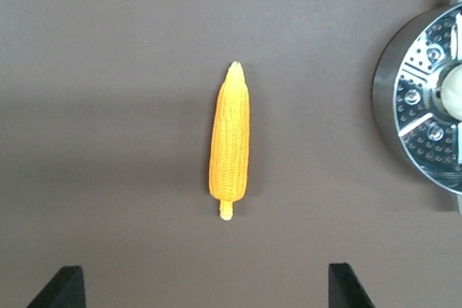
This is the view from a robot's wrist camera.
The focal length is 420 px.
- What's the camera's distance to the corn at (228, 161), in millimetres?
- 530 millimetres
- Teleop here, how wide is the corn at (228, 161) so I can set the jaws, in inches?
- 1.8 inches
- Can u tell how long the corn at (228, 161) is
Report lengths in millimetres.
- 213 millimetres
